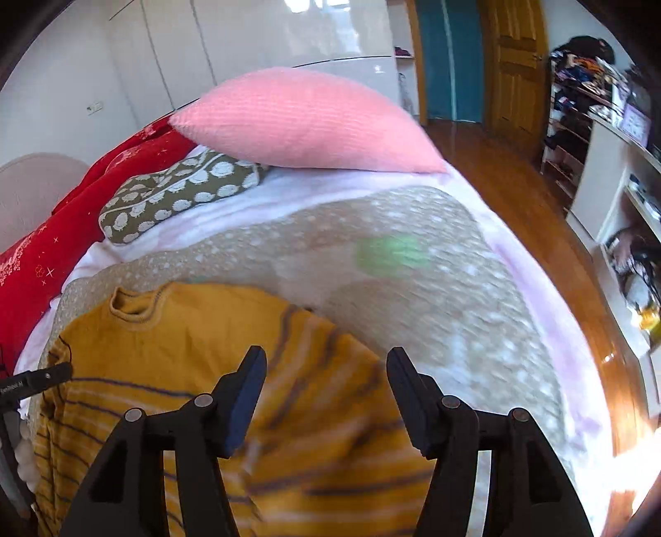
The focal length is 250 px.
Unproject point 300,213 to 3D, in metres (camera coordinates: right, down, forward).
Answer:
(-0.037, -0.103, 0.358)

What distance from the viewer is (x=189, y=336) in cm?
23.2

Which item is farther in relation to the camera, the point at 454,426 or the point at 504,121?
the point at 504,121

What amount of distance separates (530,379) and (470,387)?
0.194ft

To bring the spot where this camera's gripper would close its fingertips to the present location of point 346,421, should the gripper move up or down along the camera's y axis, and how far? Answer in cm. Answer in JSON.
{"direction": "down", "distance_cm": 5.8}

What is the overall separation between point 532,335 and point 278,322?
0.234 metres

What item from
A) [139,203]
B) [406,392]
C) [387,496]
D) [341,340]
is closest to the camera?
[406,392]

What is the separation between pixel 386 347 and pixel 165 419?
0.170 metres

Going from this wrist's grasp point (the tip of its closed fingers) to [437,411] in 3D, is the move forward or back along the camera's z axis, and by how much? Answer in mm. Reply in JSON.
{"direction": "back", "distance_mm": 59}

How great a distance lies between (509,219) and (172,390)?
1.469 meters

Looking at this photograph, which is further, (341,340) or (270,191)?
(270,191)

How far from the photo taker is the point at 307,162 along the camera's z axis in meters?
0.348

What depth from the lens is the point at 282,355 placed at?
19.9 centimetres

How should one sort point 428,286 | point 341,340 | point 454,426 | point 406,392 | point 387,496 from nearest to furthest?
1. point 454,426
2. point 406,392
3. point 387,496
4. point 341,340
5. point 428,286

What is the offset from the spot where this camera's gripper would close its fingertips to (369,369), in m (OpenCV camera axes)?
(0.030, 0.023, 0.042)

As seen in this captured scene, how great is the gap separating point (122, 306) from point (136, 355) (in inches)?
3.70

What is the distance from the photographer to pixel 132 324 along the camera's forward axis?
0.257 m

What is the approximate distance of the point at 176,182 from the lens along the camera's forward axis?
412mm

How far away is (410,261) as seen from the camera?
25.5cm

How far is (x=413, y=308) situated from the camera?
0.216 metres

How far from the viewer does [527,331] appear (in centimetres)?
17.5

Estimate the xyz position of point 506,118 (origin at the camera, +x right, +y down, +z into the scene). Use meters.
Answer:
(1.716, -1.578, 1.549)

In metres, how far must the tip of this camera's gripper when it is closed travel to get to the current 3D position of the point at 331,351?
0.059

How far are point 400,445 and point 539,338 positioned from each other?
162mm

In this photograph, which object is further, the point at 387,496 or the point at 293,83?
the point at 293,83

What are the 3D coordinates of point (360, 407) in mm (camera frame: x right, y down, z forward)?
(24, 84, 159)

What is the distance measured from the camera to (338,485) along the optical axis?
0.128 meters
